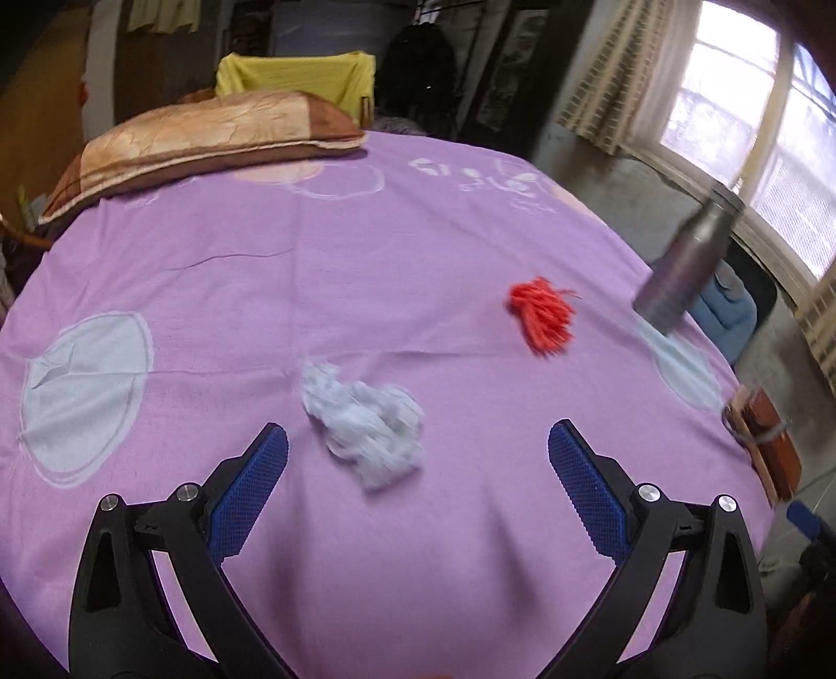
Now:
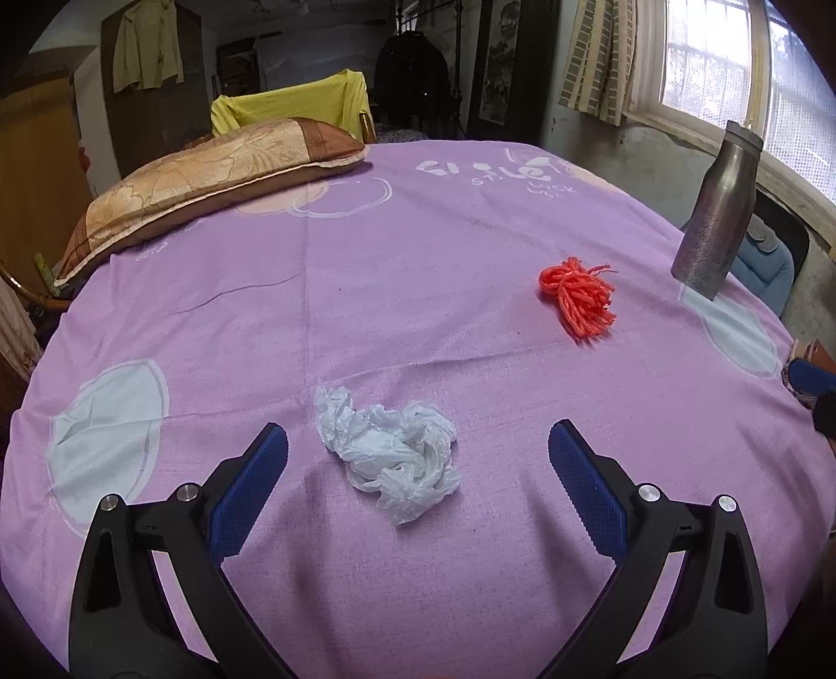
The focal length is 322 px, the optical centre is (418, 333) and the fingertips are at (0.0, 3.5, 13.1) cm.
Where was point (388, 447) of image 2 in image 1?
[368, 421]
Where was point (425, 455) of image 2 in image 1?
[396, 431]
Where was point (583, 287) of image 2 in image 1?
[548, 306]
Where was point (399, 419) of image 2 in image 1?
[379, 397]
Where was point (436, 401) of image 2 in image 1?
[407, 386]
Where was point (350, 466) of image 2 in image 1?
[331, 434]
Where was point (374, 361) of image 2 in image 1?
[355, 342]
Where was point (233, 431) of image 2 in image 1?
[219, 391]
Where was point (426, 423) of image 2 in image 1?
[399, 404]
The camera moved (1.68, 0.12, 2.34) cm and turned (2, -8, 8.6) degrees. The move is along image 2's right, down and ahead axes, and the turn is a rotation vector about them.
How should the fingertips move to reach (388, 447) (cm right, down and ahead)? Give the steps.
Match in image 1: (368, 421)
Lens distortion: small
Without the rotation = (368, 421) rotated by (-2, 8, -8.6) degrees = (427, 435)
Parallax in x = 427 − 388 = 39 px
Pixels from centre = 427 − 418 = 9 px
Depth = (focal length × move right − pixels from centre × move ahead) ÷ parallax = (322 × 1.68 − 9 × 2.34) ÷ 39 = (540.96 − 21.06) ÷ 39 = 519.9 ÷ 39 = 13.3 cm
Right of the camera ≈ -1.3 cm
Down from the camera ≈ 5.0 cm
From the fingertips = (right, down, depth) − fingertips = (-1.3, 5.0, 13.3) − (0.0, 3.5, 13.1) = (-1.3, 1.5, 0.2) cm
Between the fingers? maybe
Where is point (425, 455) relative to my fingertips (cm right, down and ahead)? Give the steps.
Match in image 1: (396, 431)
Lens distortion: small
Without the rotation = (396, 431) rotated by (-2, 8, -8.6) degrees = (457, 443)
Parallax in x = 457 − 425 = 32 px
Pixels from centre = 457 − 418 = 39 px
Depth = (focal length × move right − pixels from centre × move ahead) ÷ parallax = (322 × 1.68 − 39 × 2.34) ÷ 32 = (540.96 − 91.26) ÷ 32 = 449.7 ÷ 32 = 14.1 cm
Right of the camera ≈ 0.3 cm
Down from the camera ≈ 5.6 cm
From the fingertips = (right, down, depth) − fingertips = (0.3, 5.6, 14.1) − (0.0, 3.5, 13.1) = (0.3, 2.1, 1.0) cm
Between the fingers? no
